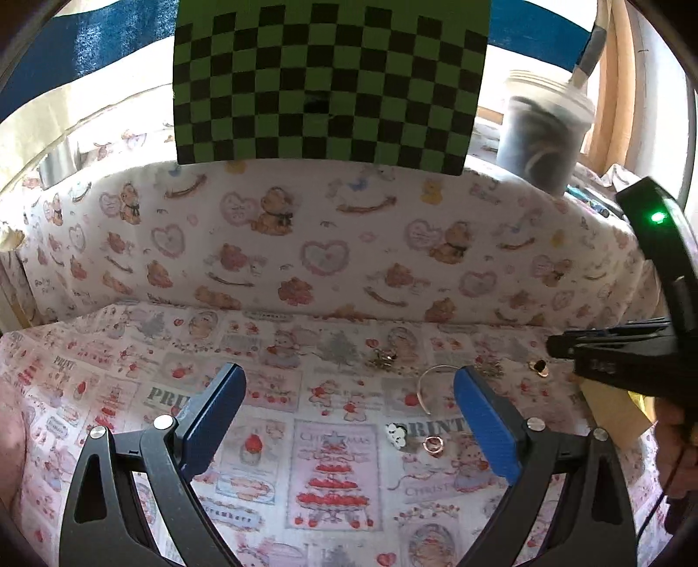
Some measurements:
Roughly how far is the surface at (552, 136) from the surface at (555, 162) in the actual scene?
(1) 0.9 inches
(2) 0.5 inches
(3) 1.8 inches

1

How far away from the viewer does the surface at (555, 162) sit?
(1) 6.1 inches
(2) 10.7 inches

1

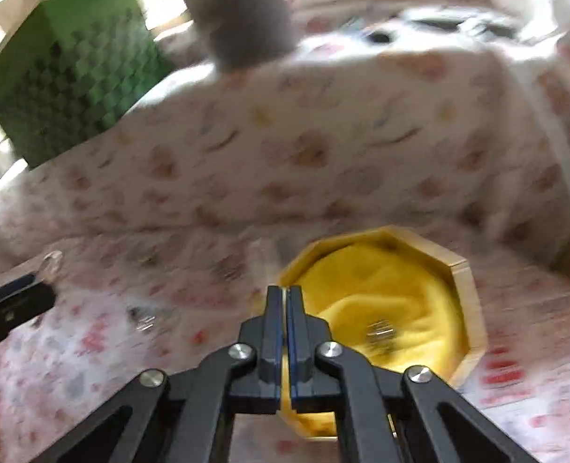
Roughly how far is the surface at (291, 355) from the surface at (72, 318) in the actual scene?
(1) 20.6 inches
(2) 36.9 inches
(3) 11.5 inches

3

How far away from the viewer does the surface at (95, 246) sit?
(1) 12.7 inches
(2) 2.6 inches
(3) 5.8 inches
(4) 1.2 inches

1

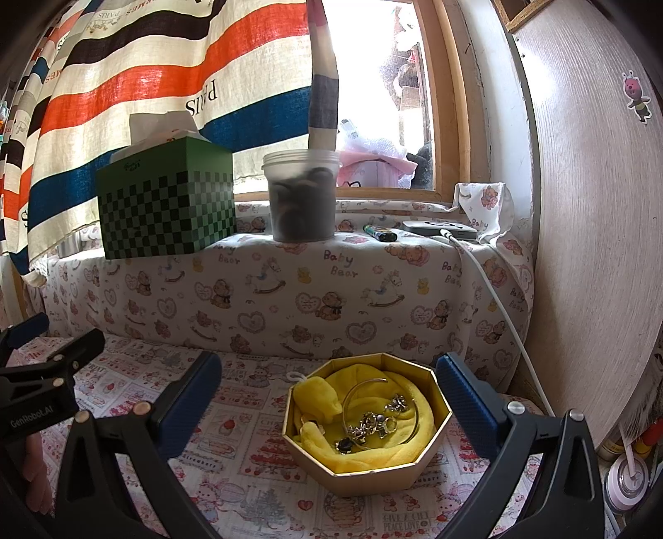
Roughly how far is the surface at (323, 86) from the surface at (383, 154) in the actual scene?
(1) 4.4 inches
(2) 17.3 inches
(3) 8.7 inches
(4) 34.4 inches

3

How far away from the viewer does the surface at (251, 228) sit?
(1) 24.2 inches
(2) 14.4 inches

2

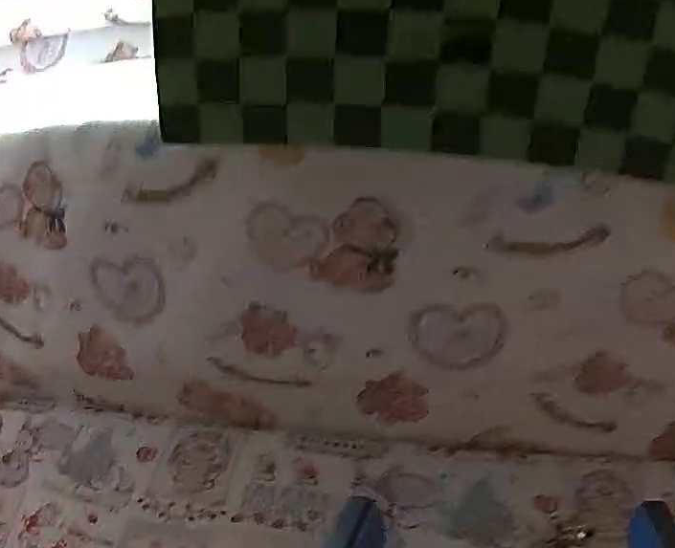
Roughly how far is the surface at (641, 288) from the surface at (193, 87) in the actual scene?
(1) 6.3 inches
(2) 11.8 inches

1

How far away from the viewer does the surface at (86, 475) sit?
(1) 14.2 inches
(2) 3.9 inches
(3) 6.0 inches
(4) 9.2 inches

4

